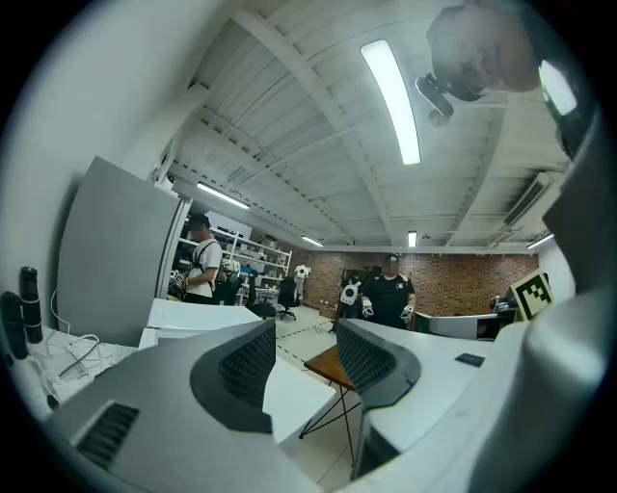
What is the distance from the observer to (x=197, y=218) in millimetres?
1276

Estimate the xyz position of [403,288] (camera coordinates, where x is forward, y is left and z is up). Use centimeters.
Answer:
(154.8, -113.5, -51.0)

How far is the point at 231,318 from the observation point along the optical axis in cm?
52.0

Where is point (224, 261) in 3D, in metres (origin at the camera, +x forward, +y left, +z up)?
(1.721, 1.101, -0.195)

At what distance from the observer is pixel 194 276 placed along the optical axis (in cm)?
119.5

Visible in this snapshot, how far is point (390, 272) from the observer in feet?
5.306

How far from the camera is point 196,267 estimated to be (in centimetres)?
123.5

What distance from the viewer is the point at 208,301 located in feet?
4.063

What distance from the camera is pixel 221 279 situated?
168.0cm

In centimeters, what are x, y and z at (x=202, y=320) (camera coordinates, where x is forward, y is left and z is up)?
(41.6, 37.7, -26.3)

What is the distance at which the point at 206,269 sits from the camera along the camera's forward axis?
120.0 cm

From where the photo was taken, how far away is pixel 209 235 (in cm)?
138.5
